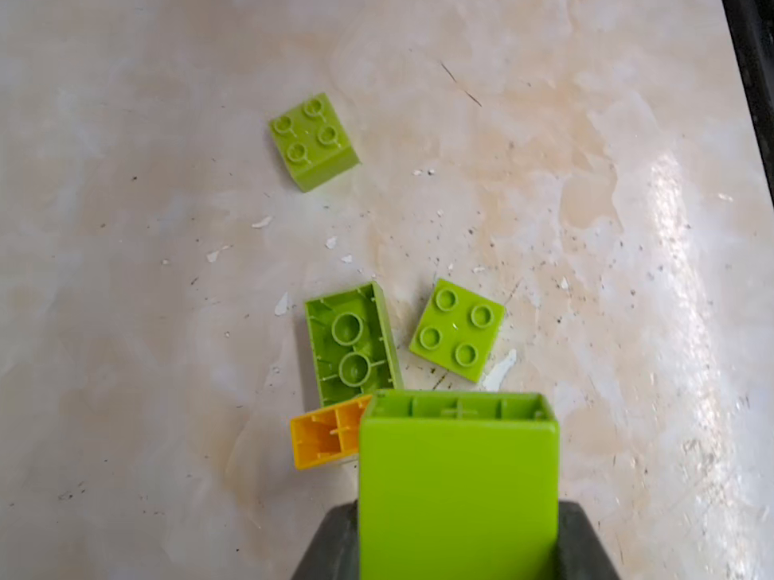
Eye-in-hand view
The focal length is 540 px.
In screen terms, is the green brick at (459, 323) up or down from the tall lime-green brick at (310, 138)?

down

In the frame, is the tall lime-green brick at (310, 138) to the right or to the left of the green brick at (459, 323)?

left

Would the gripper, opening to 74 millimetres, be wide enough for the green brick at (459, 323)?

yes

